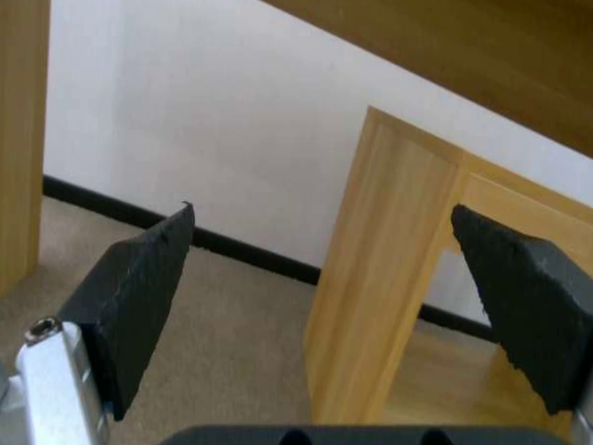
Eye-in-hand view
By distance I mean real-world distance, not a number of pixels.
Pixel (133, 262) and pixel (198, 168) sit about 96.4 centimeters from each other.
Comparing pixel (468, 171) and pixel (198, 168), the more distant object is pixel (198, 168).
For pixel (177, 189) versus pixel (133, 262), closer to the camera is pixel (133, 262).
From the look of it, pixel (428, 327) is 114.7 centimeters from the camera.
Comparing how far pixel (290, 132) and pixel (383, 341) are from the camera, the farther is pixel (290, 132).
